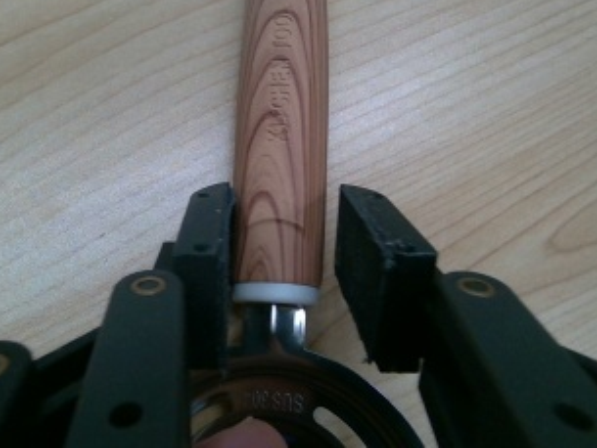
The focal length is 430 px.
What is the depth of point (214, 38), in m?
0.125
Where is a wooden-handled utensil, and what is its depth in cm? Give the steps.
Location: (278, 126)
Edges: (236, 139), (326, 141)
Size in the image = √((326 − 236)² + (141 − 139)²) = 90 px
Physical size ≈ 2.0 cm
Distance from the camera = focal length × physical size / size in the image = 430 × 2.0 / 90 = 9.6 cm
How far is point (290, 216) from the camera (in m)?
0.089
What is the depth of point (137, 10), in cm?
12.5
